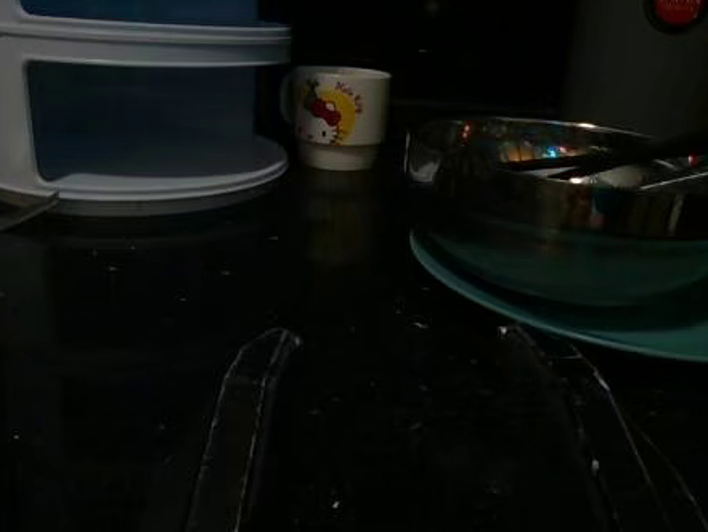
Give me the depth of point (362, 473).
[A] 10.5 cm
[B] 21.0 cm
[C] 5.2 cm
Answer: [B] 21.0 cm
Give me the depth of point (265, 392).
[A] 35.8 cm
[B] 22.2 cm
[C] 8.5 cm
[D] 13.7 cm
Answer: [C] 8.5 cm
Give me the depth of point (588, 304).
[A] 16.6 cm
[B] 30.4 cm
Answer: [B] 30.4 cm
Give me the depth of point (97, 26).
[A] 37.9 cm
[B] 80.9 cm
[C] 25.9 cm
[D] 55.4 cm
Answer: [A] 37.9 cm
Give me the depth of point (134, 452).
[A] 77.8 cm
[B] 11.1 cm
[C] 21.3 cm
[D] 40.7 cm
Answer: [C] 21.3 cm
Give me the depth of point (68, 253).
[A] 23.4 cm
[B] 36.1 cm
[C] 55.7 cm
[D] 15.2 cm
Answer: [B] 36.1 cm
